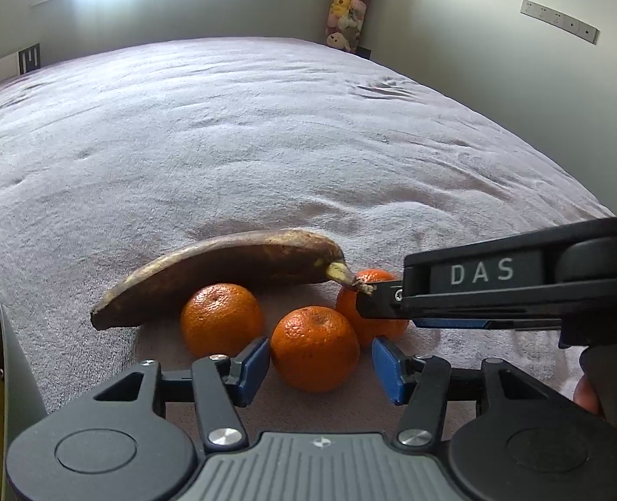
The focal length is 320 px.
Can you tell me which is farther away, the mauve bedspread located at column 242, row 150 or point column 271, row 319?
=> the mauve bedspread located at column 242, row 150
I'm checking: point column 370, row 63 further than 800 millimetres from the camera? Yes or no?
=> yes
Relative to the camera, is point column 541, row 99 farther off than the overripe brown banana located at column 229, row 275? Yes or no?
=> yes
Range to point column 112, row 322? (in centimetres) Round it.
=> 15 centimetres
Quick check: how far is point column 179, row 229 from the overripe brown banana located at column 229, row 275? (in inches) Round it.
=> 3 inches
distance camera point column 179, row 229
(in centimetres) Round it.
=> 24 centimetres
